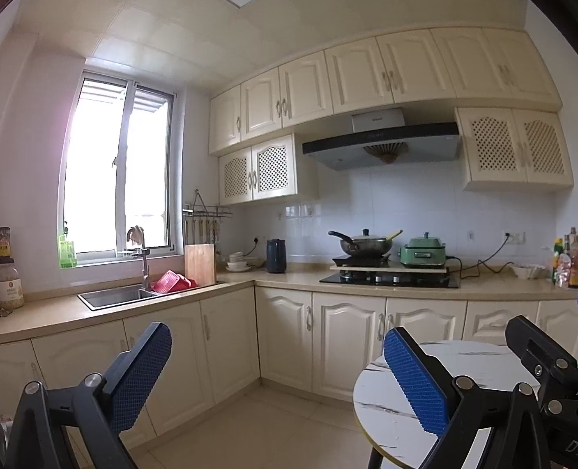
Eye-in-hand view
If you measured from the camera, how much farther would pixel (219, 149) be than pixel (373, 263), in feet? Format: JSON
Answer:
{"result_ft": 1.9}
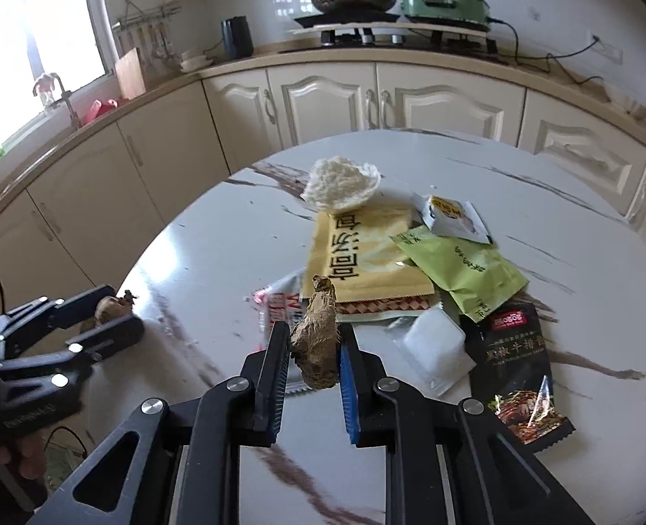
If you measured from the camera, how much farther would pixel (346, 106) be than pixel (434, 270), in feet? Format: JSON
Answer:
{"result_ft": 2.0}
